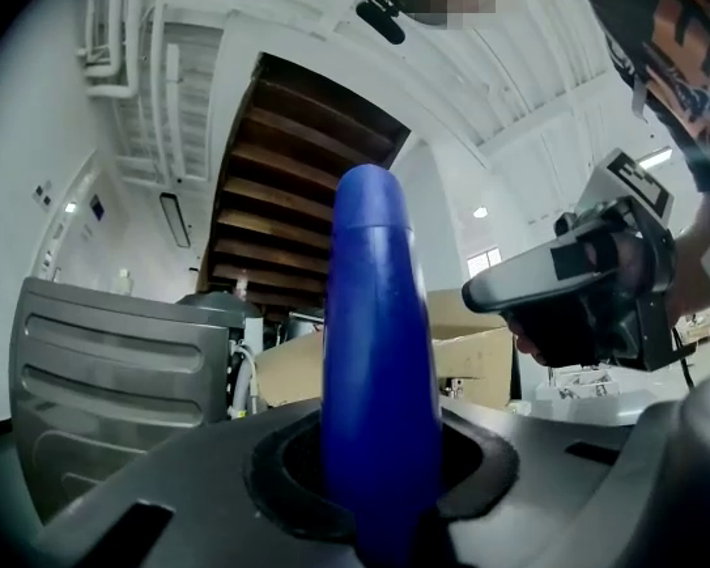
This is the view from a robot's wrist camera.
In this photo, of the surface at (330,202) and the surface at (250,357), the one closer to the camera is the surface at (250,357).
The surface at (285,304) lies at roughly 218 centimetres from the camera.
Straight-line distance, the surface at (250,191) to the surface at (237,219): 26 centimetres.
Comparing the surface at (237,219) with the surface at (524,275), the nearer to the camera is the surface at (524,275).
